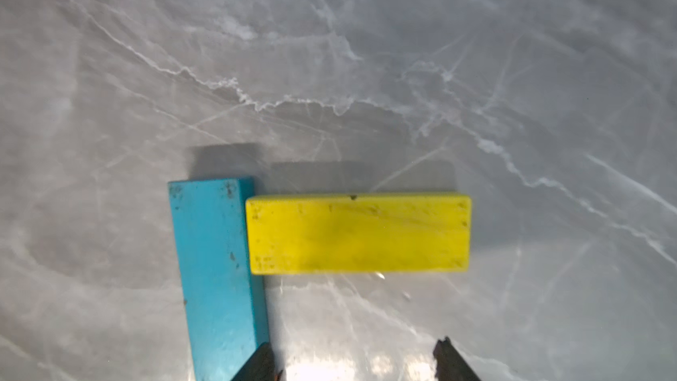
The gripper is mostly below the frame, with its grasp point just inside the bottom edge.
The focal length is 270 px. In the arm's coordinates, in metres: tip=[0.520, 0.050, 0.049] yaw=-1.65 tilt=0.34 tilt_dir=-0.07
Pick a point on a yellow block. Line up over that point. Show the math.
Yellow block: at (312, 233)
Going straight down, the gripper lands at: (358, 307)
Offset right in the picture ≈ -0.019 m
Offset up in the picture ≈ 0.038 m
Picture right, in the arm's axes = (cos(yaw), sin(yaw)) = (cos(-1.65), sin(-1.65)) = (-0.079, -0.997)
Picture up, in the arm's axes = (-sin(yaw), cos(yaw)) = (0.997, -0.079)
Move = offset right × picture right + offset up × picture up = -0.019 × (-0.079, -0.997) + 0.038 × (0.997, -0.079) = (0.039, 0.016) m
Target = tip + move = (0.520, 0.050) + (0.039, 0.016) = (0.559, 0.066) m
Length of the move = √(0.039² + 0.016²) = 0.042 m
Lined up before the move (within 0.02 m)? 0.042 ≥ 0.02, so no
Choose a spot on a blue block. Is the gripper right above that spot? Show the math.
Blue block: at (224, 294)
Going straight down, the gripper lands at: (358, 307)
Offset right in the picture ≈ -0.056 m
Offset up in the picture ≈ 0.013 m
Picture right, in the arm's axes = (cos(yaw), sin(yaw)) = (cos(-1.65), sin(-1.65)) = (-0.079, -0.997)
Picture up, in the arm's axes = (-sin(yaw), cos(yaw)) = (0.997, -0.079)
Move = offset right × picture right + offset up × picture up = -0.056 × (-0.079, -0.997) + 0.013 × (0.997, -0.079) = (0.017, 0.055) m
Target = tip + move = (0.520, 0.050) + (0.017, 0.055) = (0.537, 0.105) m
Length of the move = √(0.017² + 0.055²) = 0.058 m
Lined up (within 0.02 m)? 0.058 ≥ 0.02, so no
